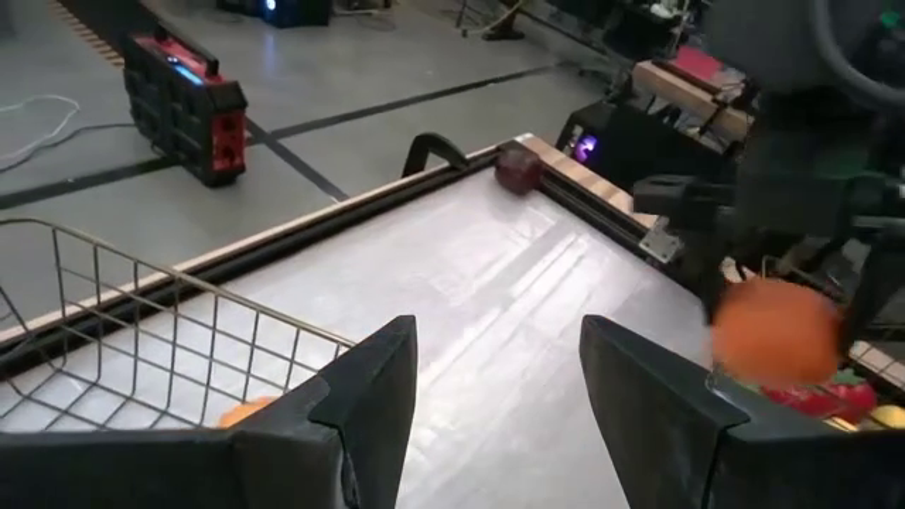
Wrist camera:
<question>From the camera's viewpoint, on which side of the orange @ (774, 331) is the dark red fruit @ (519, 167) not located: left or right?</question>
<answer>right</answer>
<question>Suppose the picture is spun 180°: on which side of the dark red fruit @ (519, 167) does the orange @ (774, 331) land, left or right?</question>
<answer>left</answer>
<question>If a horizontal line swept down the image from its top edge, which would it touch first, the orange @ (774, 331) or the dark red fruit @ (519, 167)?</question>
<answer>the dark red fruit</answer>
